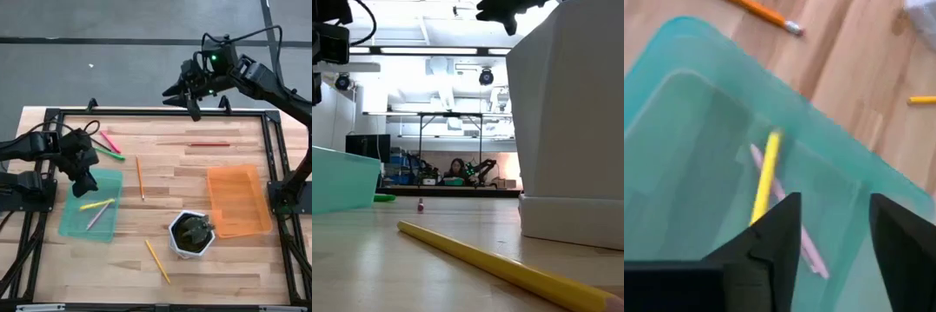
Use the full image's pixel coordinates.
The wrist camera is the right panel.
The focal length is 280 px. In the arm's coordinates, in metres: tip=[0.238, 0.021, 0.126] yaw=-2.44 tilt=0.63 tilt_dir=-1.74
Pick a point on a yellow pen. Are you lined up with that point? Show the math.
Yellow pen: pixel (764, 177)
Spot straight below the gripper: (744, 187)
Error right in the picture: about 0.016 m
Error up in the picture: about 0.008 m
Picture right, in the arm's axes = (cos(yaw), sin(yaw)) = (cos(-2.44), sin(-2.44)) = (-0.764, -0.645)
Picture up, in the arm's axes = (-sin(yaw), cos(yaw)) = (0.645, -0.764)
Move = error right * picture right + error up * picture up = 0.016 * (-0.764, -0.645) + 0.008 * (0.645, -0.764) = (-0.007, -0.016) m
Goal = tip + move = (0.238, 0.021) + (-0.007, -0.016) = (0.231, 0.005) m
Length of the move = sqrt((-0.007)^2 + (-0.016)^2) = 0.017 m
Lined up (within 0.02 m)? 0.017 < 0.02, so yes
